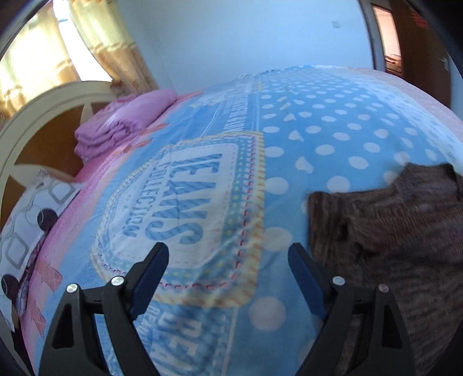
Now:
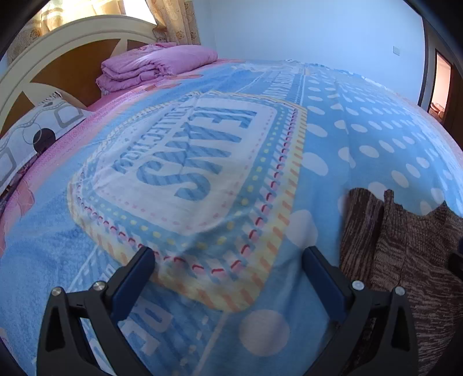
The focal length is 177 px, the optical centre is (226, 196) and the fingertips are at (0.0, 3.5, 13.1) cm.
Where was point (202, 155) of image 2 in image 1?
[191, 207]
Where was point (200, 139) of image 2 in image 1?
[185, 193]
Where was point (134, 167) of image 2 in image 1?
[141, 229]
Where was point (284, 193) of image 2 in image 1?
[256, 217]
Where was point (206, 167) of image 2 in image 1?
[195, 215]
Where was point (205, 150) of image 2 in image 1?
[191, 201]
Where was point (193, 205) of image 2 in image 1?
[195, 246]
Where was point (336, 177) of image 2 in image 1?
[296, 188]
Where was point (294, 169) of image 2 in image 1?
[260, 195]
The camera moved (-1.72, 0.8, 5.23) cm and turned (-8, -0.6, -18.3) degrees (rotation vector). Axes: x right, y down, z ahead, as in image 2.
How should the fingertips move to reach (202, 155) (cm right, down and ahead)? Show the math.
Same point in image 1: (191, 207)
Lens distortion: small
With the camera's turn undone = (191, 207) rotated by (8, 0.6, 18.3) degrees = (195, 171)
Disparity in y = 171 - 155 = 16 px
Pixels from centre = 171 - 196 = -25 px
Depth = (focal length * move down - pixels from centre * move ahead) / disparity = (177 * 0.8 - (-25) * 5.23) / 16 = (141.6 - (-130.75)) / 16 = 272.35 / 16 = 17.0 cm
Right of the camera = (x - centre x) * depth / focal length = (202 - 226) * 17.0 / 177 = -2.3 cm
Down from the camera = (y - centre y) * depth / focal length = (155 - 196) * 17.0 / 177 = -3.9 cm
Offset = (right, down, depth) - fingertips = (-2.3, -3.9, 17.0) - (0.0, 3.5, 13.1) = (-2.3, -7.4, 3.9) cm
Would the fingertips close on that exact spot? no
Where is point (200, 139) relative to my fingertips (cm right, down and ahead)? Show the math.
Same point in image 1: (185, 193)
Lens distortion: too large to triangulate
Depth ≈ 19.9 cm
Right of the camera ≈ -3.0 cm
Down from the camera ≈ -6.7 cm
Offset = (right, down, depth) - fingertips = (-3.0, -6.7, 19.9) - (0.0, 3.5, 13.1) = (-3.0, -10.2, 6.8) cm
Would the fingertips close on that exact spot? no
